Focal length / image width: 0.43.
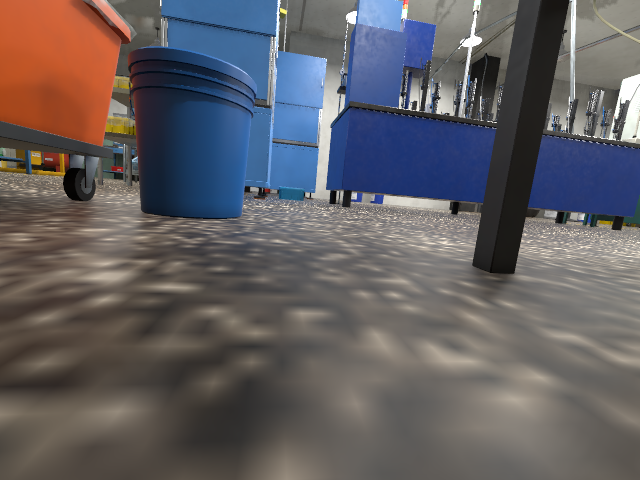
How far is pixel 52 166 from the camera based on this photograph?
23.440ft

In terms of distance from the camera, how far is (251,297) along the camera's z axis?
0.766ft

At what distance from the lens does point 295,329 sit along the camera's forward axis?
0.19 metres

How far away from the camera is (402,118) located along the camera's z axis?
7.525 ft

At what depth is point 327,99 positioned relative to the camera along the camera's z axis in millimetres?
5870

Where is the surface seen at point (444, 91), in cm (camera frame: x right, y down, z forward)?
(268.6, -320.4, 620.4)

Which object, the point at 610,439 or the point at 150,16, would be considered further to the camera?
the point at 150,16

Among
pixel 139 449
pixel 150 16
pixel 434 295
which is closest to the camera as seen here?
pixel 139 449

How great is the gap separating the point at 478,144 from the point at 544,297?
253.8cm

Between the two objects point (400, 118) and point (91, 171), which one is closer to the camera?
point (91, 171)

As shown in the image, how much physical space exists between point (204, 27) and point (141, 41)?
6156 mm

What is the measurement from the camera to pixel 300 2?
15.447ft

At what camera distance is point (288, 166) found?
4091 millimetres

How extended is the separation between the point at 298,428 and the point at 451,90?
751.5 centimetres

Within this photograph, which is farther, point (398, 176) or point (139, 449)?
point (398, 176)

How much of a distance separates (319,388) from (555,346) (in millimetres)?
172

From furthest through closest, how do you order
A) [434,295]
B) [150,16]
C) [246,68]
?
[150,16], [246,68], [434,295]

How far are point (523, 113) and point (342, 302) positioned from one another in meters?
0.35

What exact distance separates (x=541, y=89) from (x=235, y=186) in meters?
0.66

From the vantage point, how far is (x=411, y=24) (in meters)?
2.52

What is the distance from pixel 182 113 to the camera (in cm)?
65.7

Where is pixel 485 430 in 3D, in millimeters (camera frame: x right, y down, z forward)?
(66, 76, 115)

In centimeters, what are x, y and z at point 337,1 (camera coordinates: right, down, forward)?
(28.0, -381.8, 460.3)
